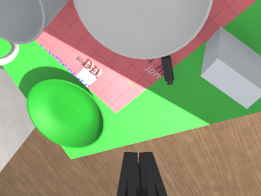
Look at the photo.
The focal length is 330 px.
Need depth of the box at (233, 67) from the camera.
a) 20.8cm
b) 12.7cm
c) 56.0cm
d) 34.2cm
d
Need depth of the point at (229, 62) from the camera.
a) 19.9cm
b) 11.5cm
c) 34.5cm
c
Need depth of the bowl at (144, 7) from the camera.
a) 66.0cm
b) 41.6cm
b
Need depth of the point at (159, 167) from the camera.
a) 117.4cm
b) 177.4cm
b
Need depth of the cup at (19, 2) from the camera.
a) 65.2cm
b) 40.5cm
b
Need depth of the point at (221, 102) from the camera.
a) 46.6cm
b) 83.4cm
a
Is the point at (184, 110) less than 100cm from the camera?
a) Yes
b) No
a
